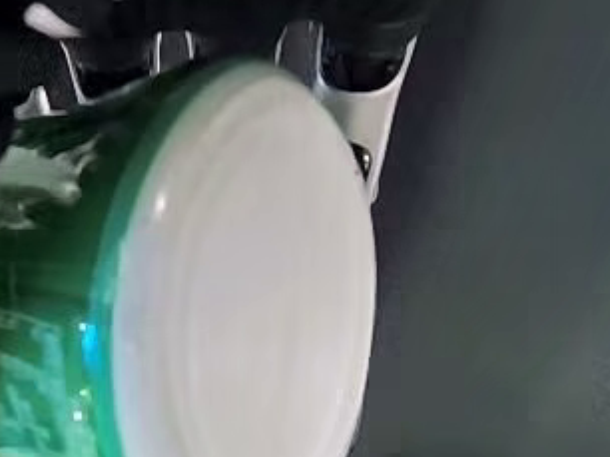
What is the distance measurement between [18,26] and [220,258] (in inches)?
1.54

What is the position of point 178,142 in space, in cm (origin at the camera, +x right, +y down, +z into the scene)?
(-1.7, -1.1, 8.2)

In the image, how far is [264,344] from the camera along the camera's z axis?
9.5 cm

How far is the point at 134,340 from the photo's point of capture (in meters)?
0.07

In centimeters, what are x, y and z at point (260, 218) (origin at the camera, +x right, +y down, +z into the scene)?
(-0.7, -0.1, 9.4)

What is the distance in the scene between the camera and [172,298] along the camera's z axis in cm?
7.7

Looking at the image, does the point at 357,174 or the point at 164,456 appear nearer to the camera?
the point at 164,456

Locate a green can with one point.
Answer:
[152, 350]

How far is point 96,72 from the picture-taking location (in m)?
0.13

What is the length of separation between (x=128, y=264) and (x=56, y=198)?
0.75 inches

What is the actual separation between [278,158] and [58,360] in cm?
4.4

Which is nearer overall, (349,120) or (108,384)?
(108,384)

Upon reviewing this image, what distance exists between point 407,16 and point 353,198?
0.03m

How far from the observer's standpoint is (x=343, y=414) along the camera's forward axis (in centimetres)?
11.9

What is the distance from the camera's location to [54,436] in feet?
0.26

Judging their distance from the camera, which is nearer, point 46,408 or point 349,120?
point 46,408

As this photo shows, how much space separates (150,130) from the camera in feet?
0.27

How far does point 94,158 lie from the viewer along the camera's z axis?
8.3 centimetres
